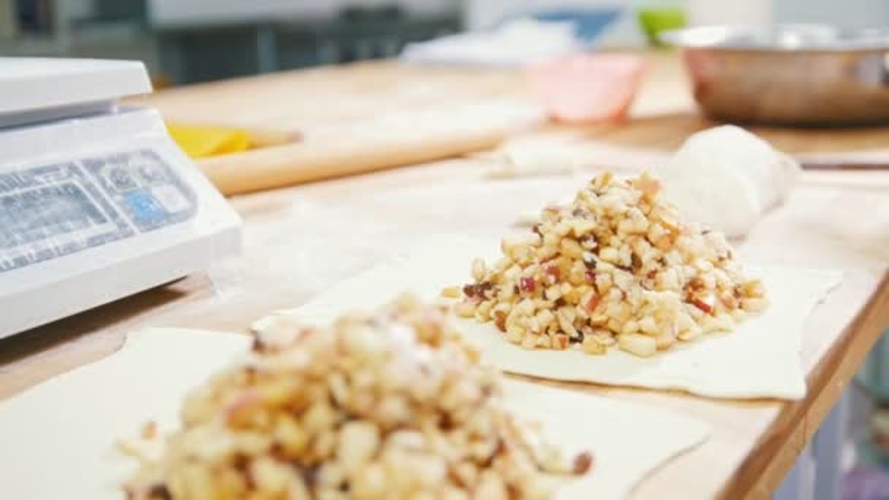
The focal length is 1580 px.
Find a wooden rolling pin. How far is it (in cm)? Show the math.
Location: (369, 148)
Edges: (211, 177), (541, 116)
Size in the image = sqrt((541 - 211)**2 + (177 - 116)**2) = 336 px
True size ~ 35.0 cm
Distance from the camera = focal length * true size / size in the image = 1580 * 35.0 / 336 = 164.6 cm
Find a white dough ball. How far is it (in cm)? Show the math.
Location: (727, 179)
Edges: (661, 179), (794, 177)
Size in the image = sqrt((794 - 661)**2 + (179 - 177)**2) = 133 px
True size ~ 11.5 cm
Distance from the camera = focal length * true size / size in the image = 1580 * 11.5 / 133 = 136.6 cm
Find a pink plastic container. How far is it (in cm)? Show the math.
Location: (587, 85)
Edges: (532, 88), (638, 84)
Size in the image = sqrt((638 - 532)**2 + (88 - 84)**2) = 106 px
True size ~ 12.6 cm
Distance from the camera = focal length * true size / size in the image = 1580 * 12.6 / 106 = 187.8 cm
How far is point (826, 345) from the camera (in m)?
1.130
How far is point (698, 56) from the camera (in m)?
1.771
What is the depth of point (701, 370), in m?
1.099
